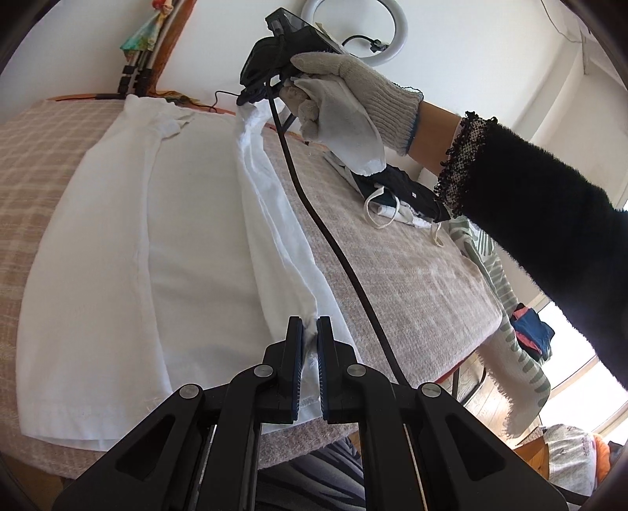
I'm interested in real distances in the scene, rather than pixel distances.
measured distance point (508, 276) to point (163, 337): 1634 mm.
d(point (169, 176), point (351, 202)): 290 mm.
farther from camera (point (163, 337) vs point (351, 202)): Point (351, 202).
point (508, 276) camera distance: 1098 mm.
